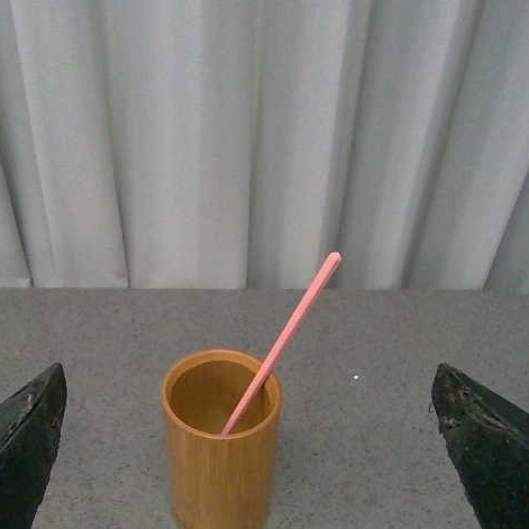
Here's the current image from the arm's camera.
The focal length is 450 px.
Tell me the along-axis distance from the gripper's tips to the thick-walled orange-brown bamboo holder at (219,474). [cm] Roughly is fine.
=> around 11 cm
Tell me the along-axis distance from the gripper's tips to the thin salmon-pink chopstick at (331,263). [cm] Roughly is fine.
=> around 17 cm
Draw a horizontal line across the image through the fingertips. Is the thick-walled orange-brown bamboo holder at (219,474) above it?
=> no
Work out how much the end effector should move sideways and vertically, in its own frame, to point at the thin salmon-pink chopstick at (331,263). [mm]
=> right 73 mm, down 66 mm
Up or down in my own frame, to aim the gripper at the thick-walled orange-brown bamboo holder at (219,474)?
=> down
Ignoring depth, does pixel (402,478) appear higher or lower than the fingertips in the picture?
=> lower
